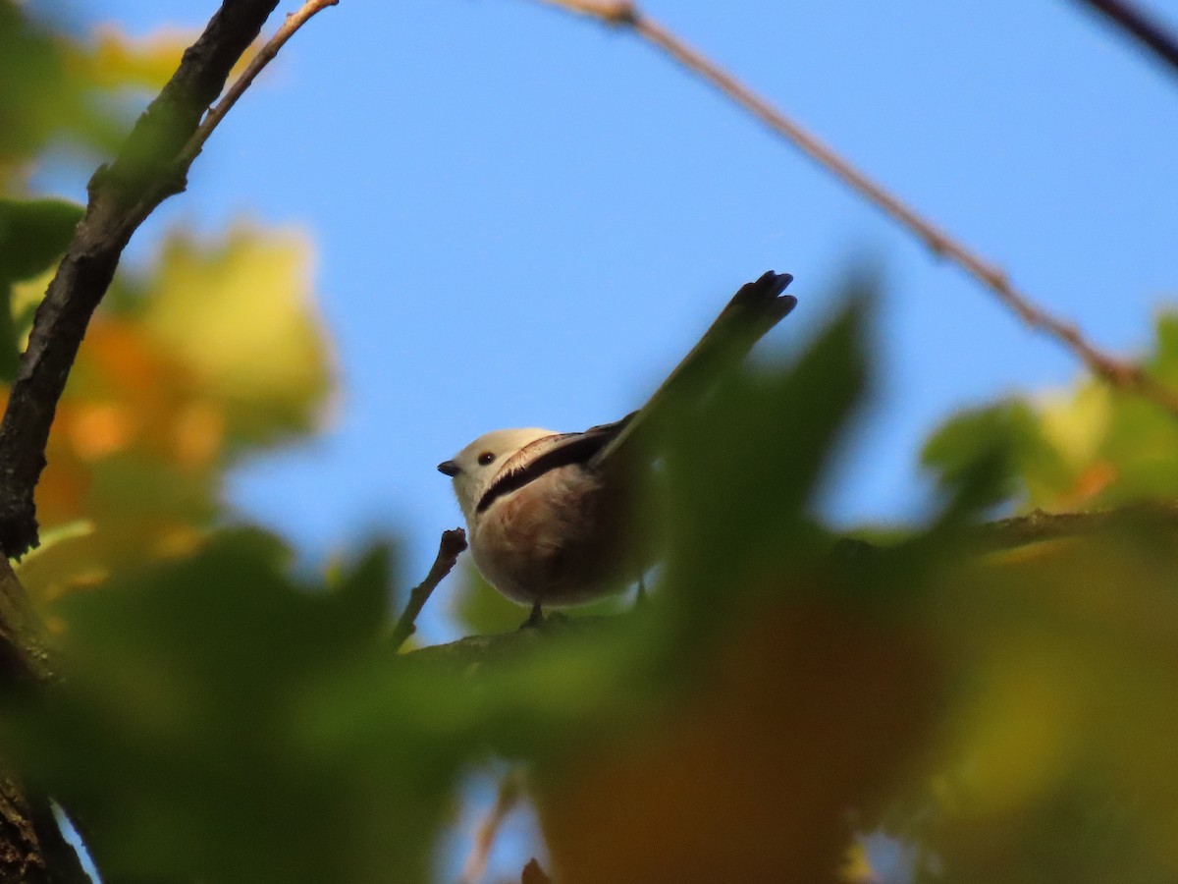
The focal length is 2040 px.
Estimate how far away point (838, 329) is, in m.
0.139
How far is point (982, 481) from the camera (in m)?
0.142
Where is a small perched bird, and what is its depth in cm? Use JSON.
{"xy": [587, 479], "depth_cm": 58.5}
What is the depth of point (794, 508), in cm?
14.0
